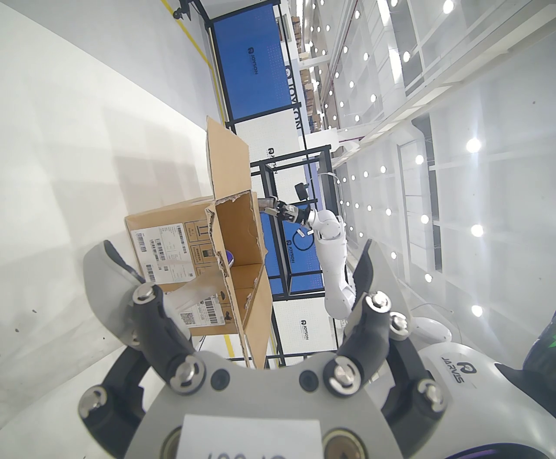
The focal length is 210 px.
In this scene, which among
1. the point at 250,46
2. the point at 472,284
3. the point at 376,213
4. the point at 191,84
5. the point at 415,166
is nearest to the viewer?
the point at 191,84

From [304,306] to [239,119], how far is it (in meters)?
3.131

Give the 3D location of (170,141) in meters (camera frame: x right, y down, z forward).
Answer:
(-0.237, -0.229, 0.511)

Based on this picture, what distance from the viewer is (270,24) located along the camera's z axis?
2825 millimetres

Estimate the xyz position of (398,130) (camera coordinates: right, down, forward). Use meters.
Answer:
(2.909, -2.241, 4.402)

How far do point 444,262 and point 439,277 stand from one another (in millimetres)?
335

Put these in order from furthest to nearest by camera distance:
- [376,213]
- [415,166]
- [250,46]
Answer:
1. [376,213]
2. [415,166]
3. [250,46]

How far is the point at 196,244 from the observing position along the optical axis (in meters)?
0.333

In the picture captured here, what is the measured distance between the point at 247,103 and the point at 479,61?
3.401 metres

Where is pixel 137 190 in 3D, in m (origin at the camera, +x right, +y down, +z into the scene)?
(-0.238, -0.080, 0.380)

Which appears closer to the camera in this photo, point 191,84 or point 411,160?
point 191,84

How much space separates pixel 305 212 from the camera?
2.461ft

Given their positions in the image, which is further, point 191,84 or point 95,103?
point 191,84

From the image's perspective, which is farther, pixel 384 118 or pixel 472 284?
pixel 384 118

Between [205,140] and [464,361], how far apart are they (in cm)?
92.5

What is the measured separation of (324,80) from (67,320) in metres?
6.434

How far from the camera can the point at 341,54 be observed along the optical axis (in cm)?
461.4

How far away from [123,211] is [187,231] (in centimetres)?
12.0

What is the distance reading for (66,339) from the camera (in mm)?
224

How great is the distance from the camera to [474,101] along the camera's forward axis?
2944 millimetres

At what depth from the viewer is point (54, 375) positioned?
0.203 m

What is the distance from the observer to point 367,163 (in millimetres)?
5608

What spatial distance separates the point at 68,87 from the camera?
263 mm
